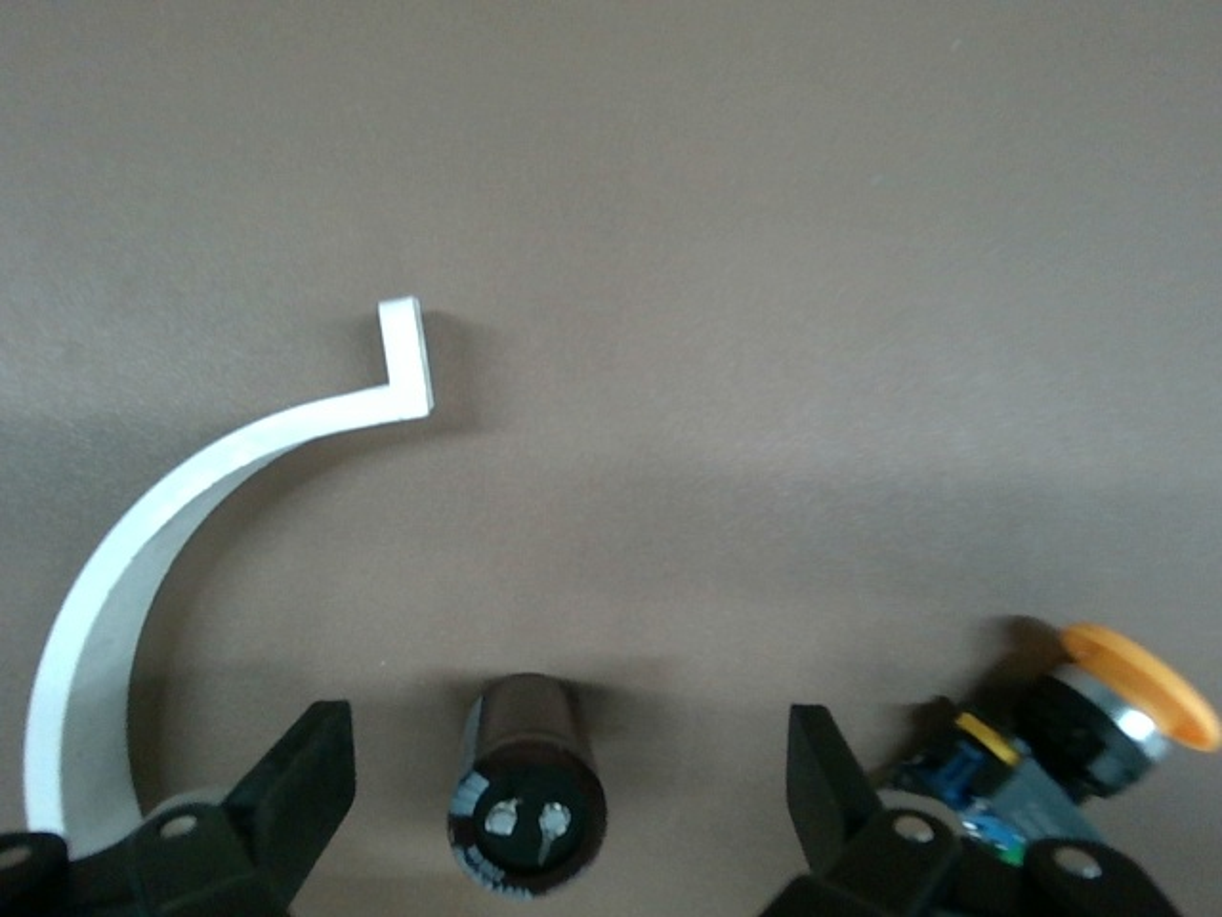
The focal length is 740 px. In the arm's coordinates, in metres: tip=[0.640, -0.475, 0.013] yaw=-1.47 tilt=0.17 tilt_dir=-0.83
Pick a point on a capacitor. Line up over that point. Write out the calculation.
Capacitor: pixel (526, 788)
Going straight down, the gripper lands at: (570, 746)
Offset right in the picture ~ -0.010 m
Offset up in the picture ~ 0.004 m
Picture right, in the arm's axes = (cos(yaw), sin(yaw)) = (cos(-1.47), sin(-1.47)) = (0.101, -0.995)
Picture up, in the arm's axes = (-sin(yaw), cos(yaw)) = (0.995, 0.101)
Move = offset right * picture right + offset up * picture up = -0.010 * (0.101, -0.995) + 0.004 * (0.995, 0.101) = (0.003, 0.010) m
New position = tip + move = (0.640, -0.475) + (0.003, 0.010) = (0.643, -0.465) m
Length of the move = sqrt(0.003**2 + 0.010**2) = 0.010 m
Lined up already (within 0.02 m)? 0.010 < 0.02, so yes
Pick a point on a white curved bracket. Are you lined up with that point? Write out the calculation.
White curved bracket: pixel (184, 518)
Going straight down, the gripper lands at: (570, 746)
Offset right in the picture ~ -0.078 m
Offset up in the picture ~ 0.053 m
Picture right, in the arm's axes = (cos(yaw), sin(yaw)) = (cos(-1.47), sin(-1.47)) = (0.101, -0.995)
Picture up, in the arm's axes = (-sin(yaw), cos(yaw)) = (0.995, 0.101)
Move = offset right * picture right + offset up * picture up = -0.078 * (0.101, -0.995) + 0.053 * (0.995, 0.101) = (0.045, 0.083) m
New position = tip + move = (0.640, -0.475) + (0.045, 0.083) = (0.685, -0.392) m
Length of the move = sqrt(0.045**2 + 0.083**2) = 0.094 m
Lined up (within 0.02 m)? 0.094 >= 0.02, so no
